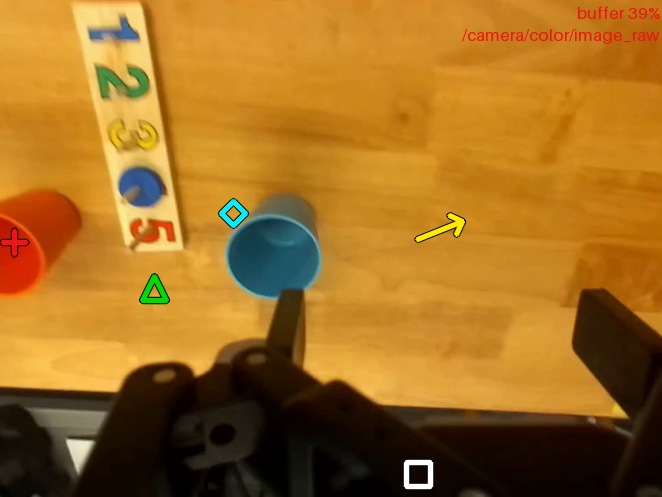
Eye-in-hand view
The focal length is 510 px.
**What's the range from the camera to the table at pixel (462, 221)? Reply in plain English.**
Somewhere near 47.5 centimeters.

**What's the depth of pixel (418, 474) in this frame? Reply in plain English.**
I'd estimate 7.1 centimeters.

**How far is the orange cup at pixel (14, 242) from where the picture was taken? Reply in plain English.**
47.0 centimeters from the camera.

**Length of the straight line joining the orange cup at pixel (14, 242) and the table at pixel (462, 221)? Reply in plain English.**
41.0 centimeters

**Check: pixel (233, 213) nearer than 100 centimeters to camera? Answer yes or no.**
Yes

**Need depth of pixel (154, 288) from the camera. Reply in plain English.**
Close to 52.2 centimeters.

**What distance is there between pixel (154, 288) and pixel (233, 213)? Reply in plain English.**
The distance is about 12.1 centimeters.

